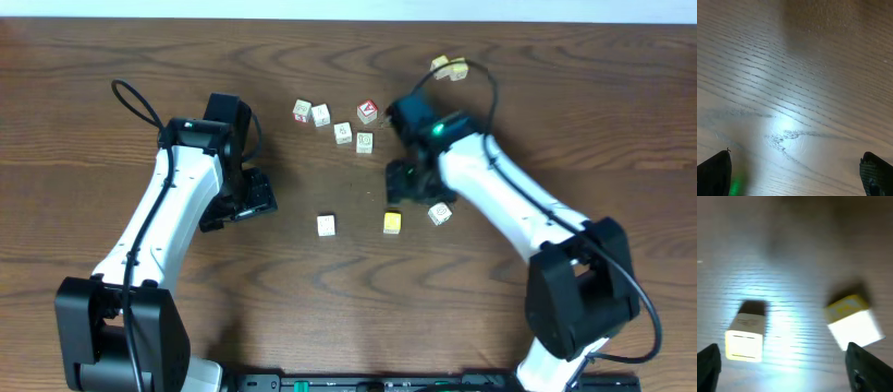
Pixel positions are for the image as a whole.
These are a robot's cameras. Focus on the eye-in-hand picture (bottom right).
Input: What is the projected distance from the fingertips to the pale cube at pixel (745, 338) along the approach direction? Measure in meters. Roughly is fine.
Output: 0.05 m
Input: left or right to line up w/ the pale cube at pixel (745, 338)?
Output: left
